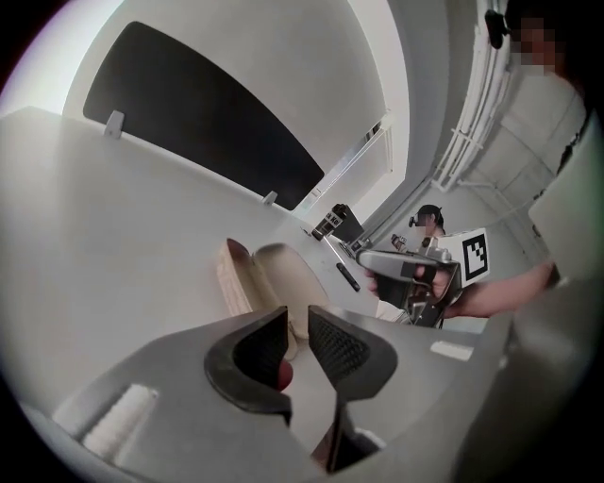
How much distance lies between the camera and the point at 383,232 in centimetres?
236.3

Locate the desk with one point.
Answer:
(112,218)

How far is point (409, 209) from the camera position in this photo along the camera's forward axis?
2.326 m

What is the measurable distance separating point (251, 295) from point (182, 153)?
390 millimetres

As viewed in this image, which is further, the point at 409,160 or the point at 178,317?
the point at 409,160

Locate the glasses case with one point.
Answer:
[268, 277]

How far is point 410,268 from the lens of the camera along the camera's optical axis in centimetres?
14.9

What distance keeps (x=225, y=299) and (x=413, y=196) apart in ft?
9.980

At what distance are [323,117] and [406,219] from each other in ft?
8.458

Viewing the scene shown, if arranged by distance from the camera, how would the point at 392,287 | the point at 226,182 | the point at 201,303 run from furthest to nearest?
the point at 226,182 → the point at 392,287 → the point at 201,303

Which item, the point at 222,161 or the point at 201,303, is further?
the point at 222,161

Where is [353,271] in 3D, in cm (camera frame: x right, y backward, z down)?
(31.5, -81.5, 19.1)

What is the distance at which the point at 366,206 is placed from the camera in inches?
61.18

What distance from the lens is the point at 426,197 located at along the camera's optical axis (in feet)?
7.456

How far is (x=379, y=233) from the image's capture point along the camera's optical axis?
2.360 m

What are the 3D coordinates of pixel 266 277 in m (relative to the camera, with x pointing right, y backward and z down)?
(-0.053, -0.213, 0.059)

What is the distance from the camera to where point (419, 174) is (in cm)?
169.1

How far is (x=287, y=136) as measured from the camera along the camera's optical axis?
38.8cm

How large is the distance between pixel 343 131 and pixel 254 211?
0.757 m
